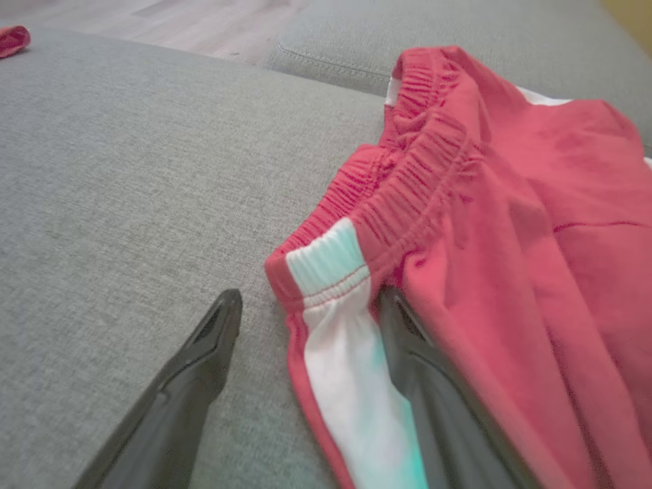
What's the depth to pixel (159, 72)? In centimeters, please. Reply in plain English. Around 23.9 centimetres.
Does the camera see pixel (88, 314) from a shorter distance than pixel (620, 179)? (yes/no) yes
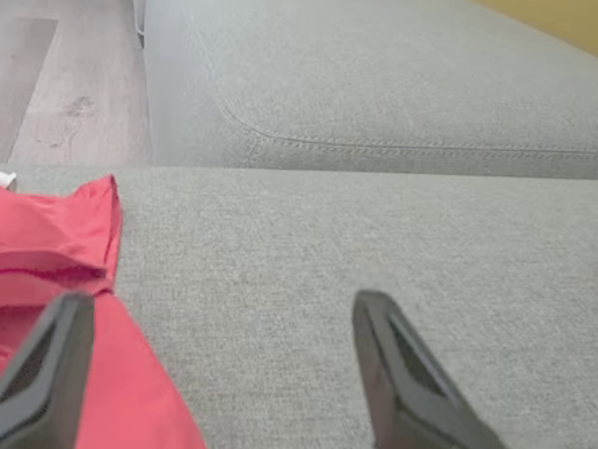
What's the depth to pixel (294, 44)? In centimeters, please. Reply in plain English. Around 70.3 centimetres.
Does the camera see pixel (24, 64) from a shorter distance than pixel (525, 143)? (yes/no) no
